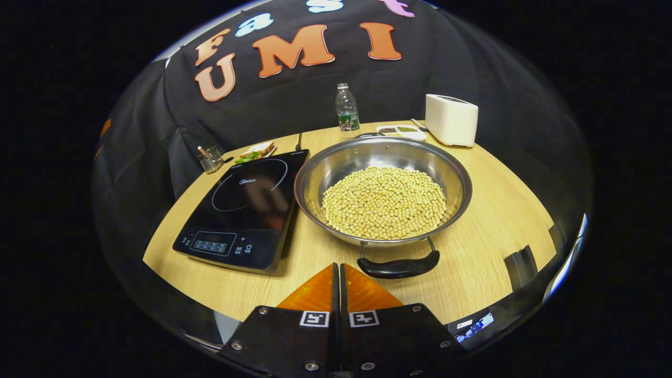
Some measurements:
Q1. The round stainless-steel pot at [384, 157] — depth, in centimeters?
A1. Roughly 32.2 centimeters.

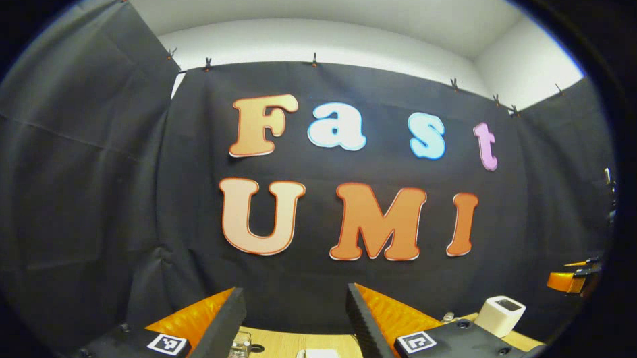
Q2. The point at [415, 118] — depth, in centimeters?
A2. Roughly 71.2 centimeters.

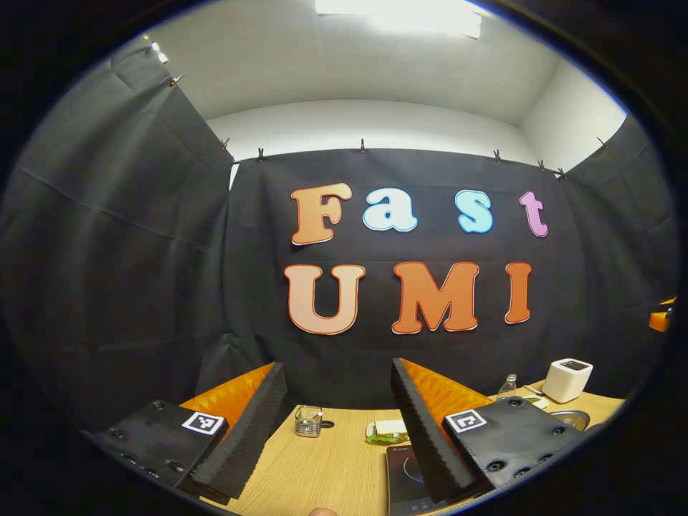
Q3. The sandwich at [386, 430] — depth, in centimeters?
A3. Roughly 50.3 centimeters.

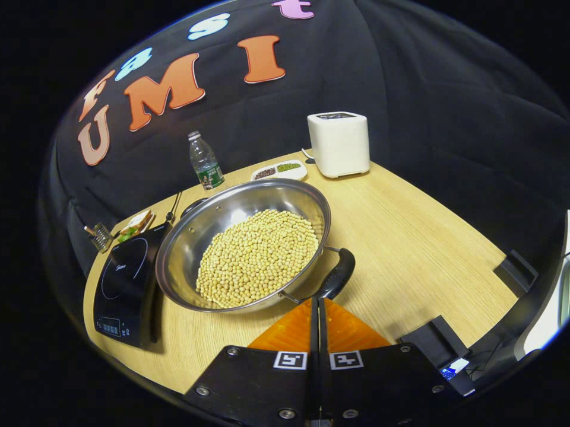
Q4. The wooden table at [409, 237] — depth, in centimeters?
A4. Roughly 23.0 centimeters.

